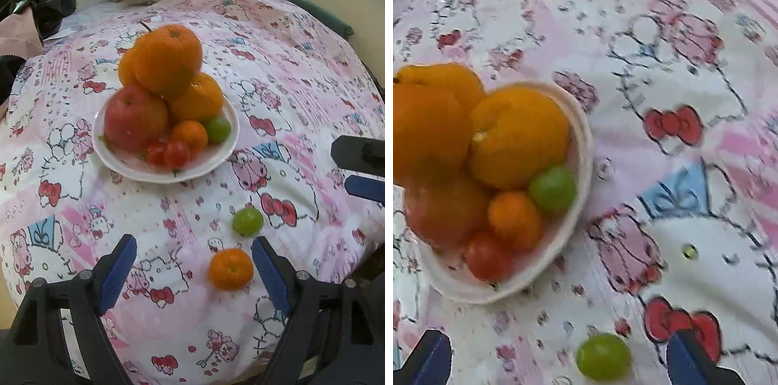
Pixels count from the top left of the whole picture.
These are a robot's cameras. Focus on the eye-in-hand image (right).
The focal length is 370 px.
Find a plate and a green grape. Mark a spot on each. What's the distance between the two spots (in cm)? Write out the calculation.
Plate: at (582, 142), depth ≈ 25.9 cm
Green grape: at (603, 358), depth ≈ 21.7 cm
Gap across the image ≈ 14.3 cm
Depth gap = 25.9 − 21.7 = 4.2 cm
Total distance = √(gap across the image² + depth gap²) = √(14.3² + 4.2²) = 14.9 cm
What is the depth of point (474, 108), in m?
0.27
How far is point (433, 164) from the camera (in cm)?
22.6
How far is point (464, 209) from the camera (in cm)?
28.0
